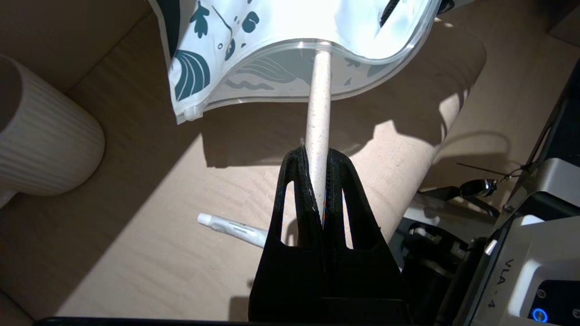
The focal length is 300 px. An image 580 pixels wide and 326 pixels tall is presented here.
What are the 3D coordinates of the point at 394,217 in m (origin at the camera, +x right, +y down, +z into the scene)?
(0.097, 0.046, 0.272)

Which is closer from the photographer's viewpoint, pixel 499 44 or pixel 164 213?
pixel 164 213

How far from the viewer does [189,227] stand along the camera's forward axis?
10.35 inches

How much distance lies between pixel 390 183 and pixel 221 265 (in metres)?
0.17

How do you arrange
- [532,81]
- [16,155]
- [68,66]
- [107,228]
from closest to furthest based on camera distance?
[16,155], [107,228], [68,66], [532,81]

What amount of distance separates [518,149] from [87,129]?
1288 millimetres

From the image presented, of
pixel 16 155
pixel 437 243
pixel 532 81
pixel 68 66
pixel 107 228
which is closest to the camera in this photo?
pixel 16 155

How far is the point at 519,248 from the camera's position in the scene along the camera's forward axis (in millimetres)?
328

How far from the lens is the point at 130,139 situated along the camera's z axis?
291 mm

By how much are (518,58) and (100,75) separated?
144.2 centimetres

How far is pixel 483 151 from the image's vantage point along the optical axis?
1060 millimetres

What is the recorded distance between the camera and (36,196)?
0.900 ft

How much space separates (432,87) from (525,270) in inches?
8.42

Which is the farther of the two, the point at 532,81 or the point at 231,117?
the point at 532,81

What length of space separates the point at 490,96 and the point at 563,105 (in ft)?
2.74

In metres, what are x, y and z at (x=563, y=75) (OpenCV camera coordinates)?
(1.077, -0.359, 1.147)

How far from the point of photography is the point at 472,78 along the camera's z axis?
314 mm

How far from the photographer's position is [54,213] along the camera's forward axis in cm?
26.9

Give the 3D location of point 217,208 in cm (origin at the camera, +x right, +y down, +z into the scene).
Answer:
(-6.6, 3.8, 26.7)

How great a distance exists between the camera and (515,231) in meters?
0.35

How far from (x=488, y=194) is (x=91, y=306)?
22.36 inches

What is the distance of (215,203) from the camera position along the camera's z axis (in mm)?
269

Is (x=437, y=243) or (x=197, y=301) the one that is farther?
(x=437, y=243)
